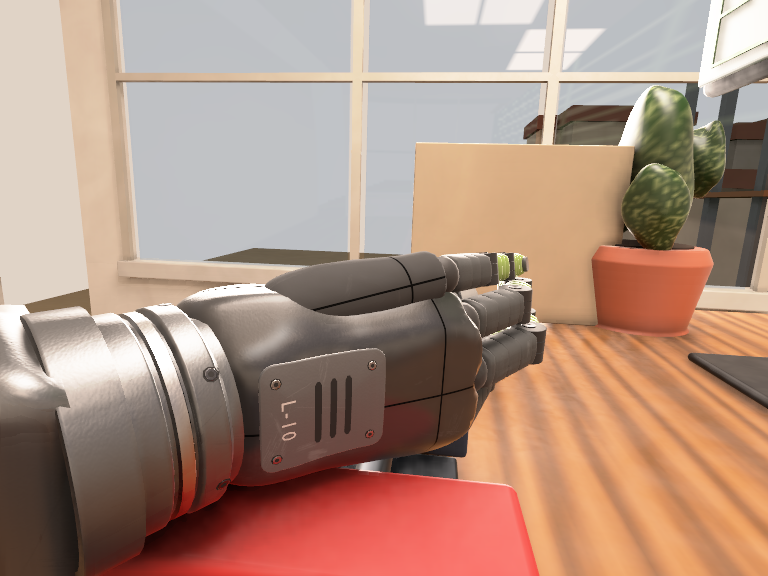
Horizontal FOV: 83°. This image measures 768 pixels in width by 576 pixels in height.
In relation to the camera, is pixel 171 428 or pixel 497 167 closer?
pixel 171 428

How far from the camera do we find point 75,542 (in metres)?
0.10

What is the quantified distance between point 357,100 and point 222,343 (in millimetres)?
2416

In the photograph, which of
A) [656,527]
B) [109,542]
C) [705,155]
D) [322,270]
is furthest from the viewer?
[705,155]

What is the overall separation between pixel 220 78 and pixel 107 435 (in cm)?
270.2

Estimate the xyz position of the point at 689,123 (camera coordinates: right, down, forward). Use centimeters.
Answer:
(55.0, -29.6, 78.4)

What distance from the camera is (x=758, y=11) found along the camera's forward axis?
2.301 feet

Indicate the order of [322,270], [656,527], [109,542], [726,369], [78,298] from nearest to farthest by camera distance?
[109,542], [322,270], [656,527], [726,369], [78,298]

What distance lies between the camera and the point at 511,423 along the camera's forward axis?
1.610 feet

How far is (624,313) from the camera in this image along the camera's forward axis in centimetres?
85.5

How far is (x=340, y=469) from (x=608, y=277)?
33.25 inches

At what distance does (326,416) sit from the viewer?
133 millimetres

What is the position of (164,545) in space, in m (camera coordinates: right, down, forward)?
(-0.058, 0.068, 0.115)

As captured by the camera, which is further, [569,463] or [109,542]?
[569,463]

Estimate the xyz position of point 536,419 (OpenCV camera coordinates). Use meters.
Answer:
(0.176, 0.152, 0.502)

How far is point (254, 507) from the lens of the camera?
130mm

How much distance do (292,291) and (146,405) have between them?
5.2cm

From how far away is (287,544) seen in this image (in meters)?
0.12

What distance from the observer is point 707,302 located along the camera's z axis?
7.452 ft

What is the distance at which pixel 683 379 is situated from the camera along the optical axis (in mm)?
635

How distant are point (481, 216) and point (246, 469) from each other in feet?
2.70

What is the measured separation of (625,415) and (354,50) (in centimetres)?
227.7

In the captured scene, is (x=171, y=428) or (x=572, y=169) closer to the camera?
(x=171, y=428)
